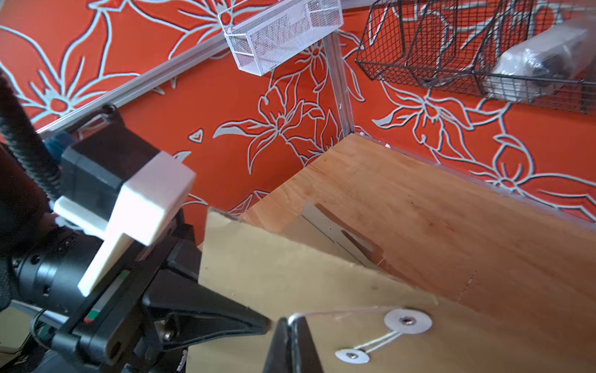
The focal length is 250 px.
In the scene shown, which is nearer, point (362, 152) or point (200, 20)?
point (200, 20)

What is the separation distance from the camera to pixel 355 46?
722mm

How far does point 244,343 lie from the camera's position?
0.192m

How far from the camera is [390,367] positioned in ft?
0.582

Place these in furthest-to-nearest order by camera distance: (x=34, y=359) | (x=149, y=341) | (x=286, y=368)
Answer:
(x=34, y=359) → (x=149, y=341) → (x=286, y=368)

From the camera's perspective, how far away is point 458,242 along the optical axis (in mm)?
523

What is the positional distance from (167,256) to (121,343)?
0.156 feet

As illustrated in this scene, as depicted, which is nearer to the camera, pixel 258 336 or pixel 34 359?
pixel 258 336

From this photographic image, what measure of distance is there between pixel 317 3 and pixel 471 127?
44.5 centimetres

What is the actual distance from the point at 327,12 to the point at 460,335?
2.152 feet

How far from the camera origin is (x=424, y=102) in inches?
25.62

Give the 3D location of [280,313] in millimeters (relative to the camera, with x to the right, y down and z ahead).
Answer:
(-12, 76, 162)

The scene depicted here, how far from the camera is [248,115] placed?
2.444 ft

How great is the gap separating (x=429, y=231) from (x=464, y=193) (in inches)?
5.31

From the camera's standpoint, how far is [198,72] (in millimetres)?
629

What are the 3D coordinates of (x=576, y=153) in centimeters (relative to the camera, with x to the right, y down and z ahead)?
(49.6, -5.4, 46.2)

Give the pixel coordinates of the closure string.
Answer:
(333, 312)

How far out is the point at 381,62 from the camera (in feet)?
2.190
